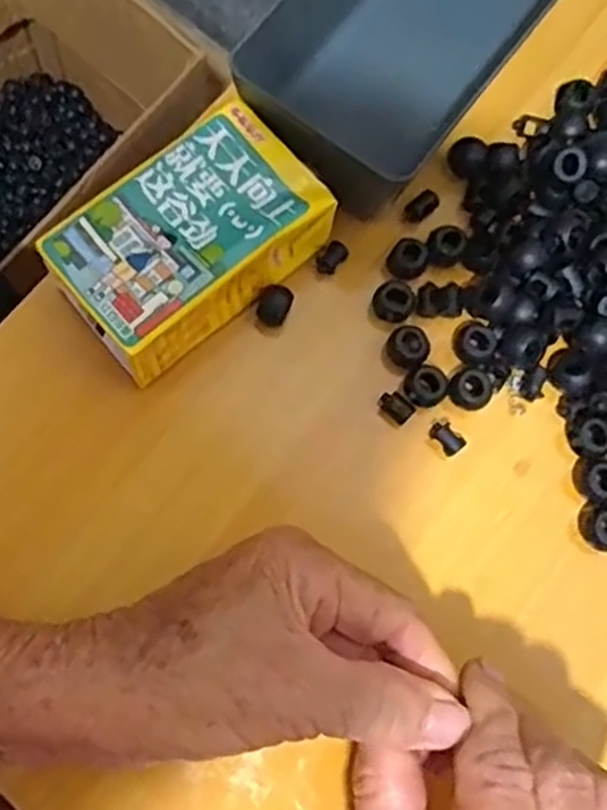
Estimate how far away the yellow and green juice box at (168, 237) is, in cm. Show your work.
Edges: (85, 322), (295, 156)
Physical span ≈ 11.2 cm
Apparent span = √((295 - 85)² + (322 - 156)²) = 268 px
Focal length ≈ 780 px
Depth = focal length · physical span / apparent span = 780 · 11.2 / 268 = 32.6 cm
